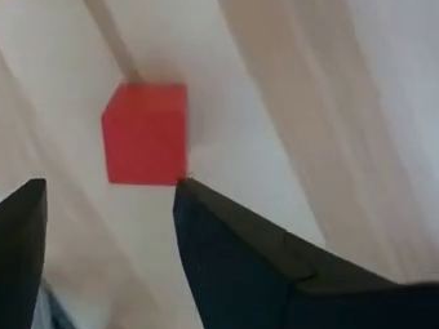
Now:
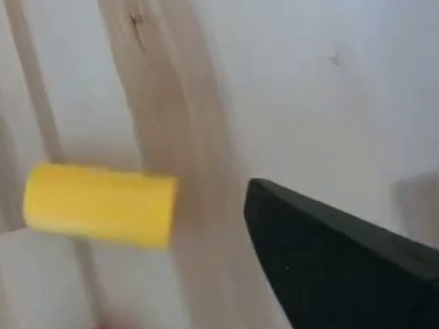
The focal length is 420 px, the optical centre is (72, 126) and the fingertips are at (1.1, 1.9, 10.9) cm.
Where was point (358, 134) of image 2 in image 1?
out of view
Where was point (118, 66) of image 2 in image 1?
out of view
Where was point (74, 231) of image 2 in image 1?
out of view
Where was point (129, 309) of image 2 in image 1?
[156, 45]
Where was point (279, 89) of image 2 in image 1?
out of view
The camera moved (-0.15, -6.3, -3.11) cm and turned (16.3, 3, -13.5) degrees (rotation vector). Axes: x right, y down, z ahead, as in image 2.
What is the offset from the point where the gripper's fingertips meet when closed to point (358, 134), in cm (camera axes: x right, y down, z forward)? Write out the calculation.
In image 1: out of view, so can't triangulate
Depth ≈ 16.0 cm
Right of the camera = (x - centre x) × depth / focal length = (358 - 72) × 16.0 / 420 = 10.9 cm
Down from the camera = (y - centre y) × depth / focal length = (134 - 126) × 16.0 / 420 = 0.3 cm
Offset = (right, down, depth) - fingertips = (10.9, 0.3, 16.0) - (1.1, 1.9, 10.9) = (9.8, -1.6, 5.1) cm
Between the fingers? no
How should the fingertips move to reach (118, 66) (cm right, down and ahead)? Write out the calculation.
In image 1: out of view, so can't triangulate
Depth ≈ 18.4 cm
Right of the camera = (x - centre x) × depth / focal length = (118 - 72) × 18.4 / 420 = 2.0 cm
Down from the camera = (y - centre y) × depth / focal length = (66 - 126) × 18.4 / 420 = -2.6 cm
Offset = (right, down, depth) - fingertips = (2.0, -2.6, 18.4) - (1.1, 1.9, 10.9) = (0.9, -4.5, 7.5) cm
Between the fingers? no
